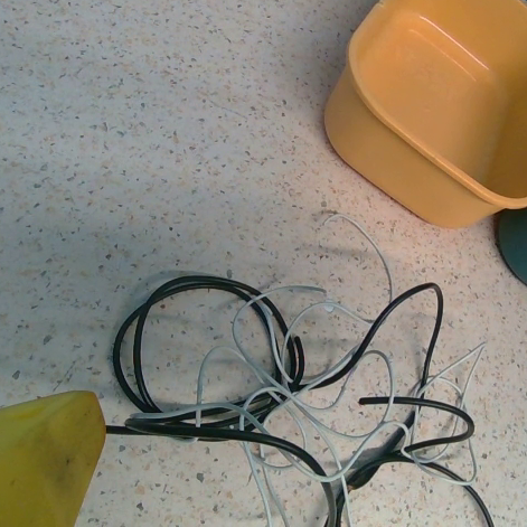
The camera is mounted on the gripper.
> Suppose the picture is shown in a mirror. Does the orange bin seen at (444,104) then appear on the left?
yes
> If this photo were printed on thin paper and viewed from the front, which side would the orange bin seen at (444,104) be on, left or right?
right
